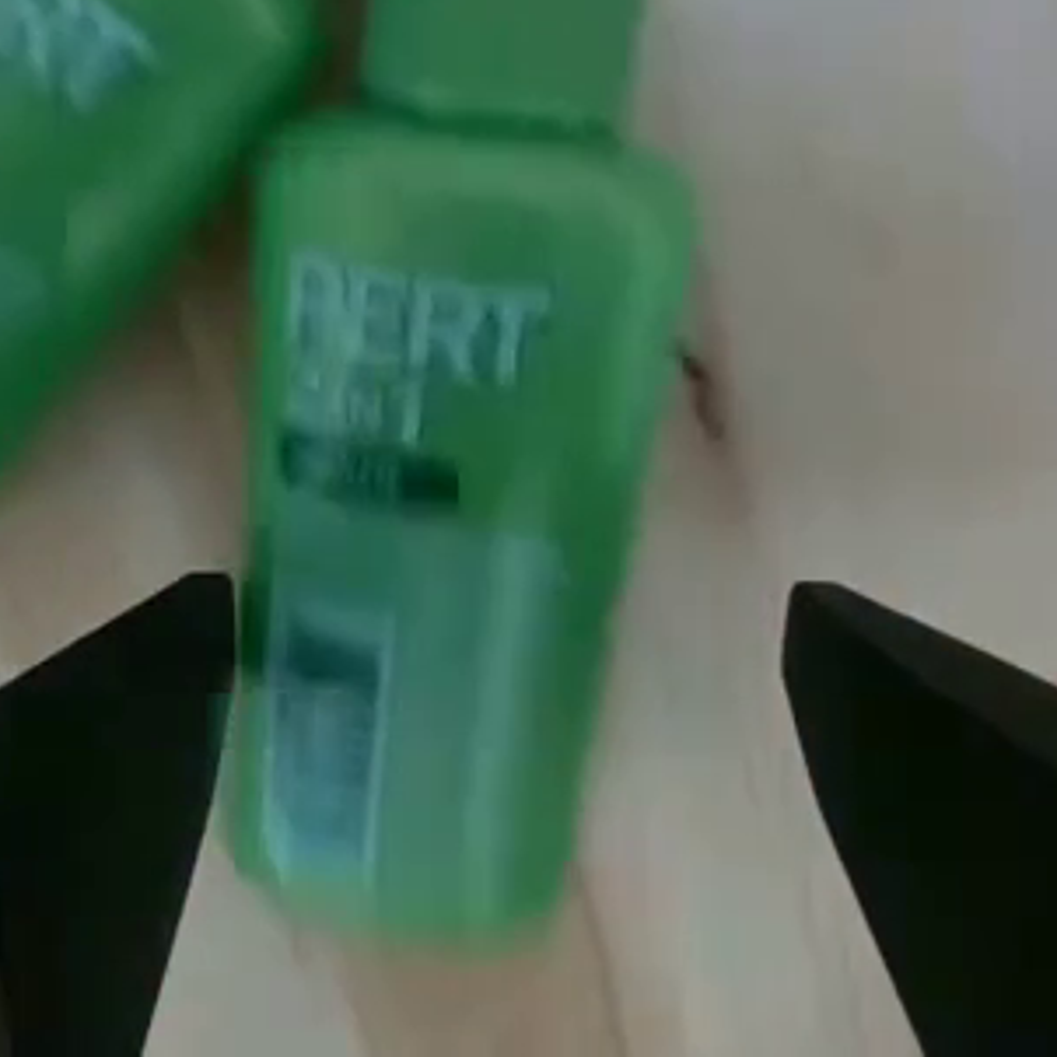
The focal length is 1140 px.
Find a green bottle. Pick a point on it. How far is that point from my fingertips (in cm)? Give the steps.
Where the fingertips would meet: pixel (511, 625), depth ≈ 10.9 cm
Green bottle: pixel (477, 236), depth ≈ 8.7 cm
Forward = object depth − fingertip depth = 8.7 − 10.9 = -2.2 cm
Right of the fingertips ≈ -0.5 cm
Down from the fingertips ≈ -3.4 cm
Distance = √(forward² + right² + down²) = √((-2.2)² + (-0.5)² + (-3.4)²) = 4.1 cm
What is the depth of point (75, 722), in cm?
7.2
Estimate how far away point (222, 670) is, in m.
0.098
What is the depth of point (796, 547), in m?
0.121
